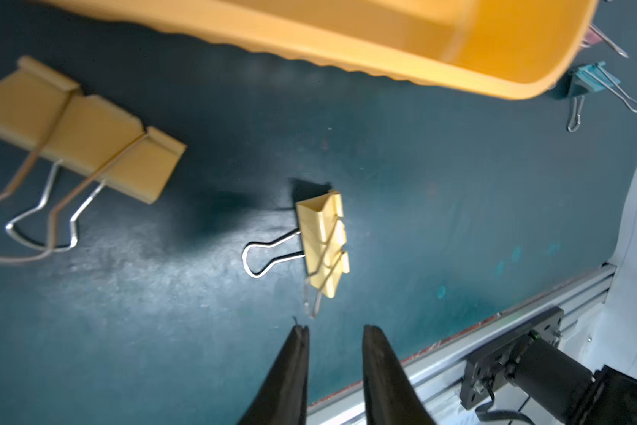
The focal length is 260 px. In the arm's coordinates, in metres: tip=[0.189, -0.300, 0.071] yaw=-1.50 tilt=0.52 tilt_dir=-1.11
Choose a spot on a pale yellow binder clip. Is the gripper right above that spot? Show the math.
Pale yellow binder clip: at (323, 244)
Where the gripper would land: (286, 260)
Offset right in the image ≈ 0.019 m
Offset up in the image ≈ 0.011 m
Image right, in the arm's axes = (cos(yaw), sin(yaw)) = (cos(-1.50), sin(-1.50)) = (0.071, -0.997)
Image up, in the arm's axes = (-sin(yaw), cos(yaw)) = (0.997, 0.071)
Move = offset right × image right + offset up × image up = 0.019 × (0.071, -0.997) + 0.011 × (0.997, 0.071) = (0.012, -0.018) m
Goal = tip + move = (0.189, -0.300) + (0.012, -0.018) = (0.201, -0.318) m
Length of the move = √(0.012² + (-0.018)²) = 0.022 m
Lined up (within 0.02 m)? 0.022 ≥ 0.02, so no
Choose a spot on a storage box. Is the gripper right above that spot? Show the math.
Storage box: at (331, 54)
Where the gripper would land: (286, 260)
Offset right in the image ≈ -0.003 m
Offset up in the image ≈ 0.089 m
Image right, in the arm's axes = (cos(yaw), sin(yaw)) = (cos(-1.50), sin(-1.50)) = (0.071, -0.997)
Image up, in the arm's axes = (-sin(yaw), cos(yaw)) = (0.997, 0.071)
Move = offset right × image right + offset up × image up = -0.003 × (0.071, -0.997) + 0.089 × (0.997, 0.071) = (0.089, 0.009) m
Goal = tip + move = (0.189, -0.300) + (0.089, 0.009) = (0.278, -0.291) m
Length of the move = √(0.089² + 0.009²) = 0.089 m
Lined up (within 0.02 m)? 0.089 ≥ 0.02, so no
